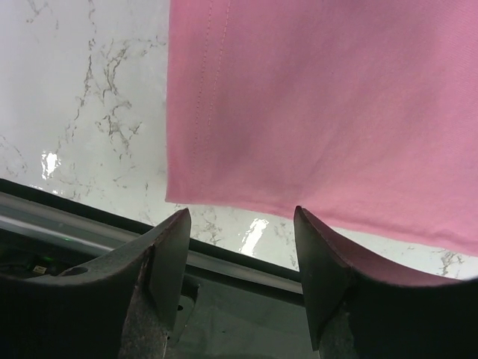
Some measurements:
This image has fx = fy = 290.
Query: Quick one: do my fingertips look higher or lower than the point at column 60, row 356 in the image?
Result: higher
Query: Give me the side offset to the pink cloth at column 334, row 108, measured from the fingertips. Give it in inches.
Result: right: 1.7 in
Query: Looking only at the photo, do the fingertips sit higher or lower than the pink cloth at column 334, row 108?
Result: lower
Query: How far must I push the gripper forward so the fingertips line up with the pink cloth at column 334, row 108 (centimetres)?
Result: 3.2 cm
